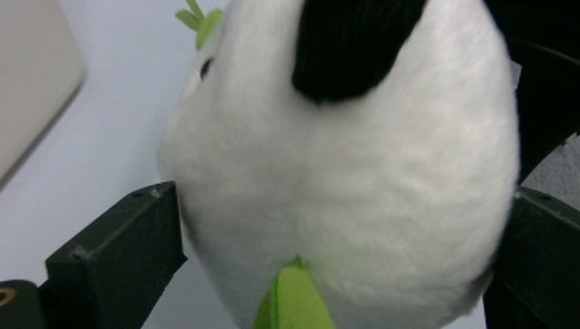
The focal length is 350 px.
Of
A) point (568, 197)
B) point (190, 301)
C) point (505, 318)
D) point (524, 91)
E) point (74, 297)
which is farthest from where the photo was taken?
point (568, 197)

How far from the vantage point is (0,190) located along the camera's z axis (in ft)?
0.722

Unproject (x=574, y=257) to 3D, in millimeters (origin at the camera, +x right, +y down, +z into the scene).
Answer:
(56, 18, 65)

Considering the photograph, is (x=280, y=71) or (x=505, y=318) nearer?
(x=280, y=71)

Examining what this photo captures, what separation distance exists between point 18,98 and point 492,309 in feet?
1.289

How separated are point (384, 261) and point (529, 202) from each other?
0.118 feet

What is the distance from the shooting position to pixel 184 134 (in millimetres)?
92

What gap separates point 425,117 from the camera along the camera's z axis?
0.224 ft

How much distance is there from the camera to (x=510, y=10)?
36.1 centimetres

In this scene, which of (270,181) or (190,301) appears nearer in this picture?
(270,181)

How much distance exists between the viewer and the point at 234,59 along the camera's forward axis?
0.077 metres

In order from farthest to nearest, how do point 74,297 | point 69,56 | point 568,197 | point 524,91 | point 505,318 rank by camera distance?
1. point 568,197
2. point 524,91
3. point 505,318
4. point 69,56
5. point 74,297

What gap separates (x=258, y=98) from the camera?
0.075m

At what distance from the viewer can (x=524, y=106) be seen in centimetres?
39.0

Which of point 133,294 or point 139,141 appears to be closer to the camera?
point 133,294

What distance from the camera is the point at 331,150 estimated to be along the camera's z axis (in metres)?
0.073

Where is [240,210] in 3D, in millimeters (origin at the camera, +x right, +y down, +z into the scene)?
(-12, 11, 86)

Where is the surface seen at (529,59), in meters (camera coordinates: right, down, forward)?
(0.240, -0.105, 0.339)

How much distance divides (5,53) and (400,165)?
0.227 m

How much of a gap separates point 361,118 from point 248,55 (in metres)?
0.028

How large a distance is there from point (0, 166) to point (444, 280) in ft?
0.828

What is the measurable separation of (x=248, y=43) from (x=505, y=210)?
0.228ft

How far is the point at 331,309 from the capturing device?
0.261 ft
